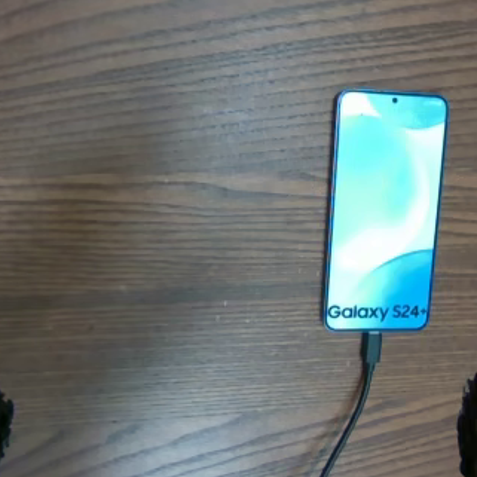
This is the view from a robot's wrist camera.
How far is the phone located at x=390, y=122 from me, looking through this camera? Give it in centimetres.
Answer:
Depth: 30.8 centimetres.
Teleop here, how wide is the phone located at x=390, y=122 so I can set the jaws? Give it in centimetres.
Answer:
About 7.5 centimetres across.
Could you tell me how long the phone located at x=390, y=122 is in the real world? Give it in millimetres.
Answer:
It's about 157 millimetres long.
